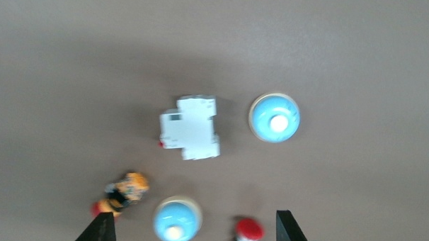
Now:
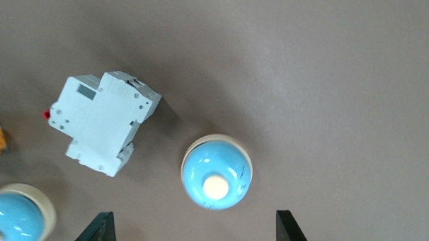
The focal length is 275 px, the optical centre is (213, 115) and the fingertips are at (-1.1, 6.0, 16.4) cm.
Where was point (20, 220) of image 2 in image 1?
[182, 215]
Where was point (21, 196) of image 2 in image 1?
[173, 202]
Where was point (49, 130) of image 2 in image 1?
[167, 153]
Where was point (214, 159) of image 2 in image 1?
[268, 109]
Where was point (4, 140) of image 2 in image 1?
[145, 178]
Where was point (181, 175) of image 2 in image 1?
[254, 133]
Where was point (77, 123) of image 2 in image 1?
[180, 138]
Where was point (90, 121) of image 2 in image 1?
[187, 132]
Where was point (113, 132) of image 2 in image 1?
[202, 130]
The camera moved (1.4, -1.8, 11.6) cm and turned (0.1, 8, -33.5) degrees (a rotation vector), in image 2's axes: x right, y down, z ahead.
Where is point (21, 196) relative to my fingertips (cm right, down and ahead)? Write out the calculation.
Same point in image 1: (173, 202)
Lens distortion: small
Without the rotation = (173, 202) rotated by (-0.1, -8, 33.5) degrees = (91, 157)
Disparity in x = 91 - 21 = 70 px
Pixels from centre = 91 - 213 = -122 px
Depth = (focal length * move right - pixels from centre * move ahead) / disparity = (275 * 1.4 - (-122) * 11.6) / 70 = (385 - (-1415.2)) / 70 = 1800.2 / 70 = 25.7 cm
Right of the camera ≈ -18.2 cm
Down from the camera ≈ 7.6 cm
Offset = (right, down, depth) - fingertips = (-18.2, 7.6, 25.7) - (-1.1, 6.0, 16.4) = (-17.1, 1.6, 9.3) cm
Between the fingers? no
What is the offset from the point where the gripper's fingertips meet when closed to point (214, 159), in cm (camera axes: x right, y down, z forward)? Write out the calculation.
Same point in image 1: (268, 109)
Lens distortion: small
Without the rotation = (268, 109) rotated by (-0.1, -8, 33.5) degrees = (225, 130)
Disparity in y = 130 - 159 = -29 px
Pixels from centre = 130 - 115 = 15 px
Depth = (focal length * move down - pixels from centre * move ahead) / disparity = (275 * (-1.8) - 15 * 11.6) / (-29) = (-495 - 174) / (-29) = -669 / (-29) = 23.1 cm
Right of the camera = (x - centre x) * depth / focal length = (214 - 213) * 23.1 / 275 = 0.1 cm
Down from the camera = (y - centre y) * depth / focal length = (159 - 115) * 23.1 / 275 = 3.7 cm
Offset = (right, down, depth) - fingertips = (0.1, 3.7, 23.1) - (-1.1, 6.0, 16.4) = (1.2, -2.3, 6.7) cm
Between the fingers? no
